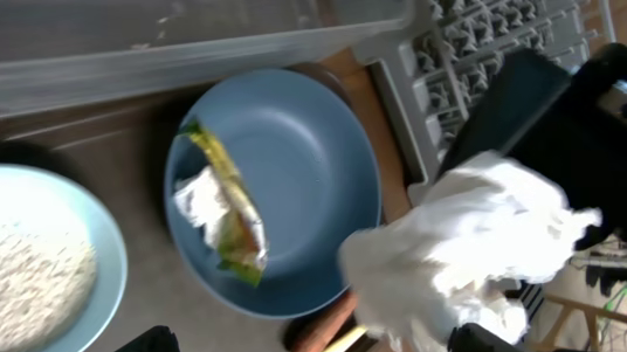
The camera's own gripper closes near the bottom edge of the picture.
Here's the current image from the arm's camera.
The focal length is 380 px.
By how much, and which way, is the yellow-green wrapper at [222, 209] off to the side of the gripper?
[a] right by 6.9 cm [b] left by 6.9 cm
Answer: [b]
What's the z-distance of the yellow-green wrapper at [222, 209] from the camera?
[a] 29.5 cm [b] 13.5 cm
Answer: [a]
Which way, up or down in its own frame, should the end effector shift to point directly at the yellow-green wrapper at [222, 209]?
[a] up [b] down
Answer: [b]
